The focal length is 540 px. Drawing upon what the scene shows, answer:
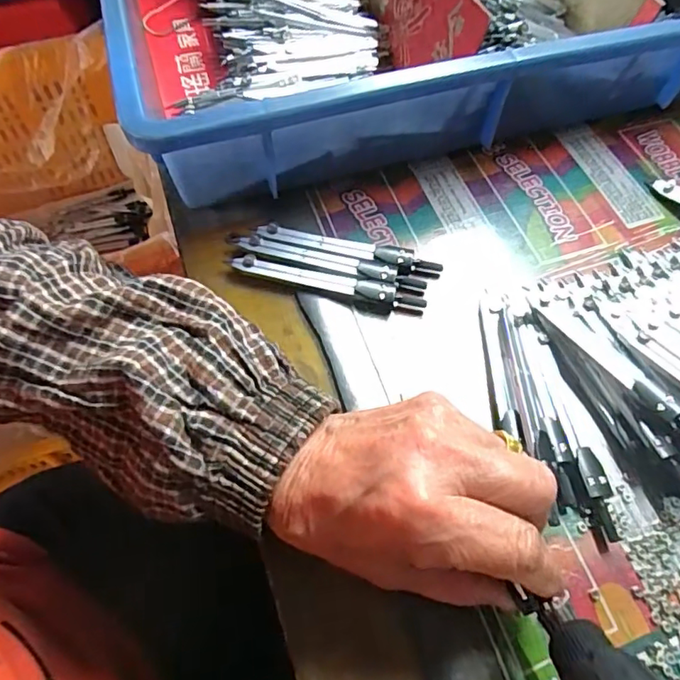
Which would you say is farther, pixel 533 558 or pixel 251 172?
pixel 251 172

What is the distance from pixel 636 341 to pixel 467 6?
22.3cm

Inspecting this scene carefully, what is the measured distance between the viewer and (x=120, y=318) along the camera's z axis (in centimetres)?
25.0

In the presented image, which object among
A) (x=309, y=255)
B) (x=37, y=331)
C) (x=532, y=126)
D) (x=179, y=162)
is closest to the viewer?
(x=37, y=331)

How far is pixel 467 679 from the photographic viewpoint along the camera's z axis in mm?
227

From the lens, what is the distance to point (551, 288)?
0.308 m

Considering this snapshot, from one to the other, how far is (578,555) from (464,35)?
29.9 cm

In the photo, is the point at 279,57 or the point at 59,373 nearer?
the point at 59,373

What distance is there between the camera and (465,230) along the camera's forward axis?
336 mm

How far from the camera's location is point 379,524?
0.188 m

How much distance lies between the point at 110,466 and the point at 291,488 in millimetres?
89

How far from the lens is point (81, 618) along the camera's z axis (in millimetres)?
341

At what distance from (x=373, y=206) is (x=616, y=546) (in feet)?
0.752

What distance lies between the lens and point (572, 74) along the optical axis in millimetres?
322

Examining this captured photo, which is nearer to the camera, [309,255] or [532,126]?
[309,255]

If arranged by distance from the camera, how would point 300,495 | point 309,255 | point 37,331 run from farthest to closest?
1. point 309,255
2. point 37,331
3. point 300,495

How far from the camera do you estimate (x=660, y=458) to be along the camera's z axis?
0.832ft

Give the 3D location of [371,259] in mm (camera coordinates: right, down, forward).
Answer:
(19, -49, 318)

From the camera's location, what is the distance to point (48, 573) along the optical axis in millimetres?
366

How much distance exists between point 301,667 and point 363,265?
19.7 centimetres

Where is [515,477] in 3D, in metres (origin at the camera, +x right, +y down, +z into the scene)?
(0.063, 0.048, 0.195)

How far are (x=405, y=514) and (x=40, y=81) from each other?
69.7 cm

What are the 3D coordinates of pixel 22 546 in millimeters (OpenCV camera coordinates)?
(-211, 136, 383)
